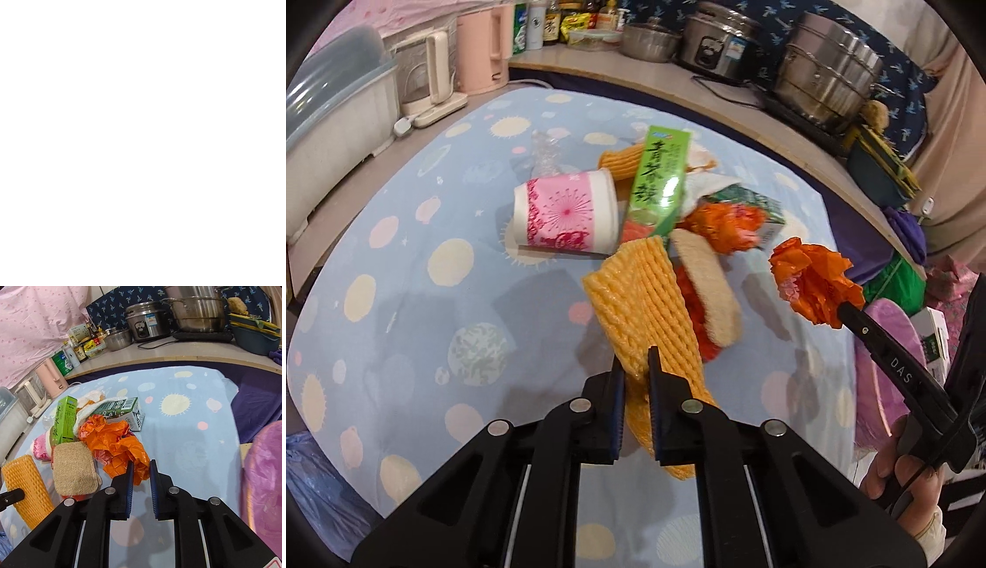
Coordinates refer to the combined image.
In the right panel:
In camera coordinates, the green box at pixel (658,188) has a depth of twenty-one centimetres.
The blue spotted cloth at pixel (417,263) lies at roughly nineteen centimetres from the camera.
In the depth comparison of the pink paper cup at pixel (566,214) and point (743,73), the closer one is the pink paper cup at pixel (566,214).
